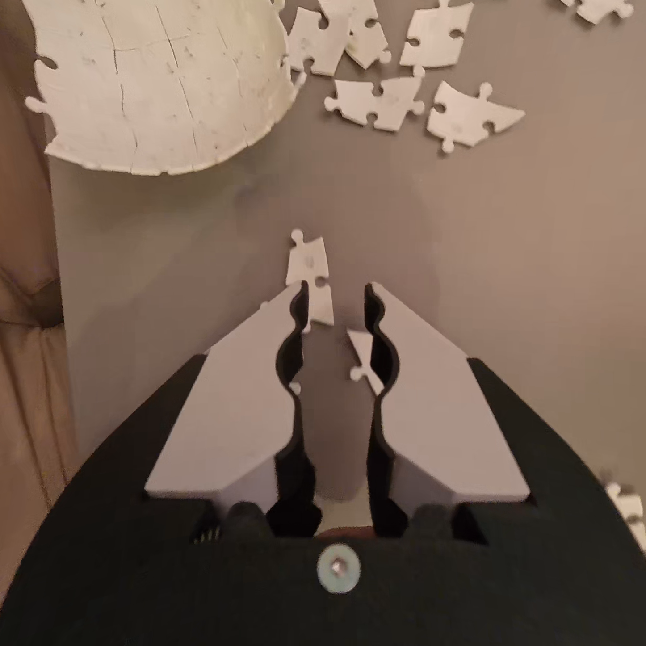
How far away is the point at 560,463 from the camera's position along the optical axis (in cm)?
6.7

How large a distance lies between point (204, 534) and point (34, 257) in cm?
29.5

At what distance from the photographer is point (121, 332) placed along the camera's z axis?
177 mm

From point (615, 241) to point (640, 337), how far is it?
0.046 m

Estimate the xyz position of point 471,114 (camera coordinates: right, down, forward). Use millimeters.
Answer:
(70, -98, 166)

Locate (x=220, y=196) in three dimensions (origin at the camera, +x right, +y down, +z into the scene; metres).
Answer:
(-0.049, -0.061, 0.175)

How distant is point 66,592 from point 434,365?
8.0cm

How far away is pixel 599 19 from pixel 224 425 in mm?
237

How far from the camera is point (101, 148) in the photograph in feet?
0.497

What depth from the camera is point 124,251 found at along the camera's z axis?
0.178m

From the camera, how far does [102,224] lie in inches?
7.03

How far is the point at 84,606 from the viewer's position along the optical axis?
1.98 inches

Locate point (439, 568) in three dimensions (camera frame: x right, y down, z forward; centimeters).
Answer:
(1.6, 3.4, 4.9)

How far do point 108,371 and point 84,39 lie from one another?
0.148 meters

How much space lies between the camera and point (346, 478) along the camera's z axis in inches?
6.64

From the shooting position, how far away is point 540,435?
72mm

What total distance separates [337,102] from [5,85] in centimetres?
22.4

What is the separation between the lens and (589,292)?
163 mm
